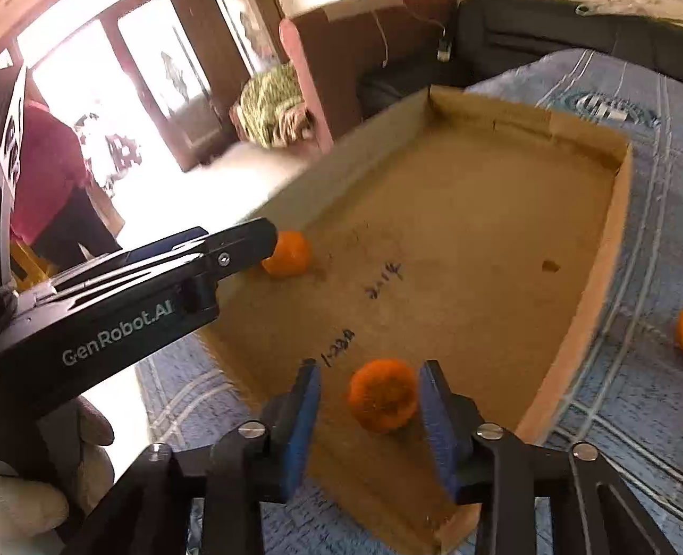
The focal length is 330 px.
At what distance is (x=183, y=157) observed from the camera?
8.808ft

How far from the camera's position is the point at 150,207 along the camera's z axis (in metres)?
2.546

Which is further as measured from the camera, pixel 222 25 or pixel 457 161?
pixel 222 25

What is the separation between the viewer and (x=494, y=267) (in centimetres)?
17.3

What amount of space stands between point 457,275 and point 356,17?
145.7cm

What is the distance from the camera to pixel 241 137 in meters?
2.602

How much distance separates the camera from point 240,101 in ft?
6.772

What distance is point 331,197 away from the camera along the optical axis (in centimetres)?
24.6

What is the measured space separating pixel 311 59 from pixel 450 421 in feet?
4.768

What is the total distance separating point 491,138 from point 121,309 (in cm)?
30.4

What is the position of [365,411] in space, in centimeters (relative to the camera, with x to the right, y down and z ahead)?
(0.9, 5.5, 12.5)

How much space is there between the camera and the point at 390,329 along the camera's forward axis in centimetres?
17.0

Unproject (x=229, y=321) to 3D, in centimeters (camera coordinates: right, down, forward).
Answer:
(-7.4, 2.9, 20.7)

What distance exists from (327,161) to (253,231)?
12.4cm

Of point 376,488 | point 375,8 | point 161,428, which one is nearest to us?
point 376,488

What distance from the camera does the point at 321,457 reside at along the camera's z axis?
0.431 ft

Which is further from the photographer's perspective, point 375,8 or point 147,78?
point 147,78

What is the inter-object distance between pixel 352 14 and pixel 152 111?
2.174 metres

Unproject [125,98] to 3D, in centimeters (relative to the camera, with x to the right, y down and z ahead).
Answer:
(-214.6, -174.1, 231.6)

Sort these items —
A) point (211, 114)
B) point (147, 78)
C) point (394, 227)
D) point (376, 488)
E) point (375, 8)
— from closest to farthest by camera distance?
point (376, 488)
point (394, 227)
point (375, 8)
point (147, 78)
point (211, 114)

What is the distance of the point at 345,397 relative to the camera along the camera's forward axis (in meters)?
0.154

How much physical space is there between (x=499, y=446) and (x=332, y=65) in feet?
4.912

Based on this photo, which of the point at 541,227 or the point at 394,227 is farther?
the point at 394,227
